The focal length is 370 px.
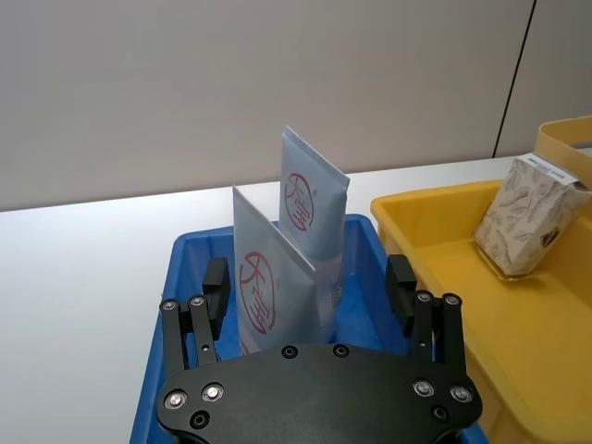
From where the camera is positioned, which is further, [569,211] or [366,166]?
[366,166]

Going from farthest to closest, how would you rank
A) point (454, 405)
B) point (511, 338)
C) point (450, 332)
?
point (511, 338) > point (450, 332) > point (454, 405)

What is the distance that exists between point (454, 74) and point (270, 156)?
0.277 meters

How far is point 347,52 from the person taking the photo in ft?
1.459

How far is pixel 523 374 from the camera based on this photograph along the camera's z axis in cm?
28.2

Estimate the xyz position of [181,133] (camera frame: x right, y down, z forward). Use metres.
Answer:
(-0.144, -0.113, 0.460)

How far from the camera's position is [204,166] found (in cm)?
49.2

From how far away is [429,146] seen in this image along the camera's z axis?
0.562 m

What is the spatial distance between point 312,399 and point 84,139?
0.447 m

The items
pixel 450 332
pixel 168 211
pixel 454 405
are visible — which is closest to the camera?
pixel 454 405

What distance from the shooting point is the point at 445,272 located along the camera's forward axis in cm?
38.1

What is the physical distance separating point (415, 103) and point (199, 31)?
0.300 m

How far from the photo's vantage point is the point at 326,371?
11.4cm

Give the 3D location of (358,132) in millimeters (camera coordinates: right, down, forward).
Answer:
(90, -128, 516)

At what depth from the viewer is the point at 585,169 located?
0.312m

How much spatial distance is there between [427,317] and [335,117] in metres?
0.392

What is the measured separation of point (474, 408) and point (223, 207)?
40.0cm

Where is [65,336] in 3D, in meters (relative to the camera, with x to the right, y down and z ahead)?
(-0.204, 0.100, 0.320)

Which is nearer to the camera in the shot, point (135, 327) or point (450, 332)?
point (450, 332)

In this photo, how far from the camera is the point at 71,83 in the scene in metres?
0.397

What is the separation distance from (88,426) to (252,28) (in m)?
0.407

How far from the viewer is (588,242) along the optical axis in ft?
1.078

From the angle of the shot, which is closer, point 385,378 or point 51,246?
point 385,378
